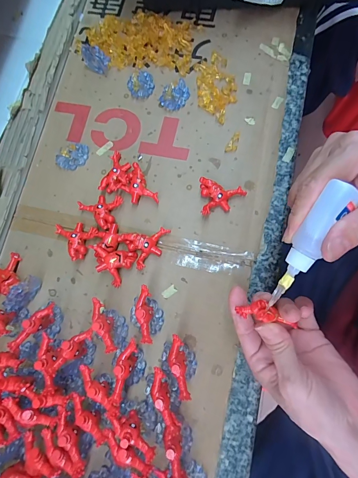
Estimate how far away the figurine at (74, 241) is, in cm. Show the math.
Endpoints: (55, 232), (98, 232)
Physical size ≈ 4.6 cm
Apparent size = 98 - 55 = 43 px
Focal length ≈ 290 px
Depth = focal length · physical size / apparent size = 290 · 4.6 / 43 = 31.0 cm
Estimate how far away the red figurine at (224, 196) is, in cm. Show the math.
Endpoints: (200, 194), (247, 194)
Physical size ≈ 4.9 cm
Apparent size = 247 - 200 = 47 px
Depth = focal length · physical size / apparent size = 290 · 4.9 / 47 = 30.2 cm
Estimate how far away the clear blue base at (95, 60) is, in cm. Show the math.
Endpoints: (81, 46), (107, 70)
Physical size ≈ 4.3 cm
Apparent size = √((107 - 81)² + (70 - 46)²) = 35 px
Depth = focal length · physical size / apparent size = 290 · 4.3 / 35 = 35.6 cm
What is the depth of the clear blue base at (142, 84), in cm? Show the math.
Endpoints: (140, 69), (140, 98)
Physical size ≈ 3.5 cm
Apparent size = 98 - 69 = 29 px
Depth = focal length · physical size / apparent size = 290 · 3.5 / 29 = 35.0 cm
